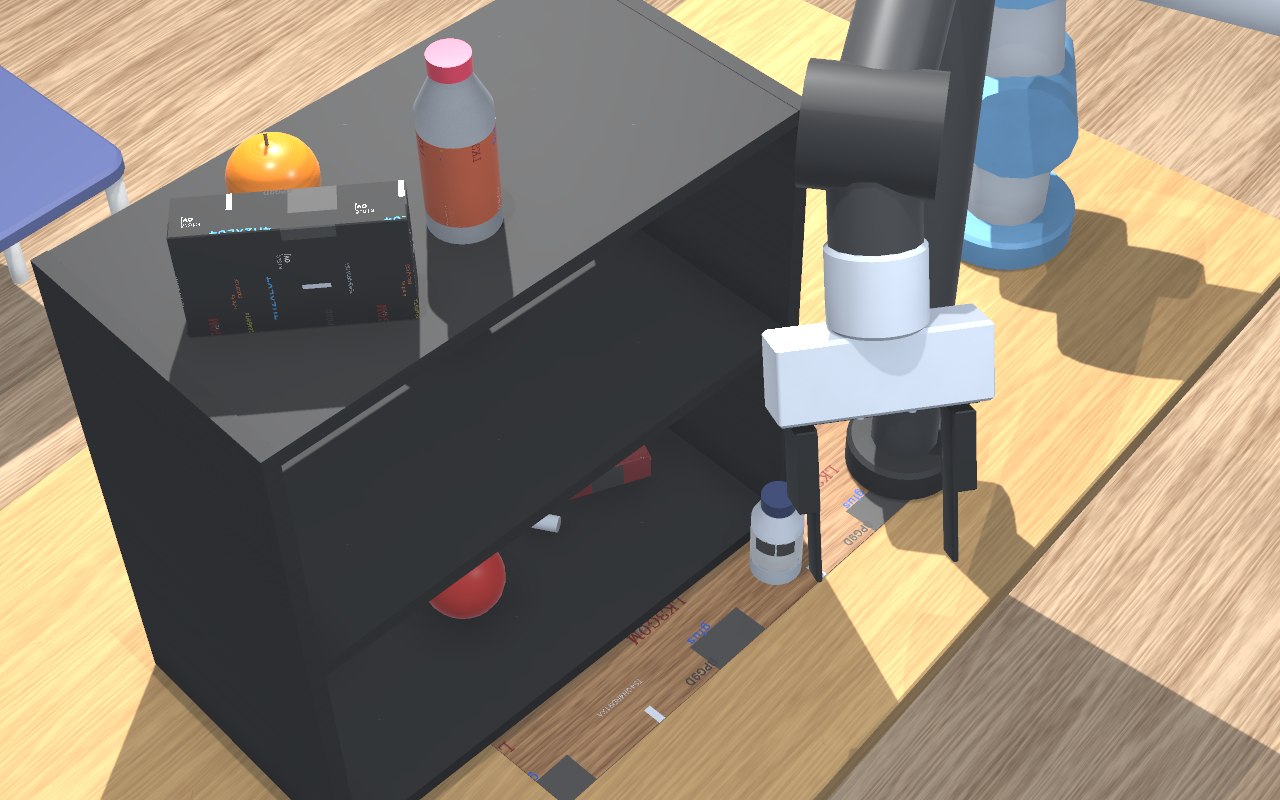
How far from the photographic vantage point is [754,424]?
176.4 centimetres

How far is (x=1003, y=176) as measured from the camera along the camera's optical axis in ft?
6.437

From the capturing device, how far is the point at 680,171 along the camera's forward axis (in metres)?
1.445

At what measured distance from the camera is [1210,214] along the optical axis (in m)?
2.088

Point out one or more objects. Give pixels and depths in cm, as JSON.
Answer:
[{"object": "bottle", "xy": [776, 536], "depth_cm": 172.3}]

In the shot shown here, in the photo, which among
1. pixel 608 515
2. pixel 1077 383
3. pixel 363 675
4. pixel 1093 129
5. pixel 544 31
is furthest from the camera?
pixel 1093 129

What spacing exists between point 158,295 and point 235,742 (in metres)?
0.455

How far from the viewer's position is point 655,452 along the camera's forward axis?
1.858 meters

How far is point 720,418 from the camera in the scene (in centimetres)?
180.0

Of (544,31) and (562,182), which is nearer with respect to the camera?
(562,182)

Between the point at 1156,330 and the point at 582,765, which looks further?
the point at 1156,330

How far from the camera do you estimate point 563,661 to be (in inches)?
66.99

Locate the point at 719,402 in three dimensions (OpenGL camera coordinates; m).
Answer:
(0.069, -0.002, -1.787)

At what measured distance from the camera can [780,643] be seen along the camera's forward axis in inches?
68.07

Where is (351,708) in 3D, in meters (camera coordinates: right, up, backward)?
(-0.233, -0.249, -1.672)

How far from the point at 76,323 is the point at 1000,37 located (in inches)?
35.34

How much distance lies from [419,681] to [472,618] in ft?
0.247

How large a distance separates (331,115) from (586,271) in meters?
0.291
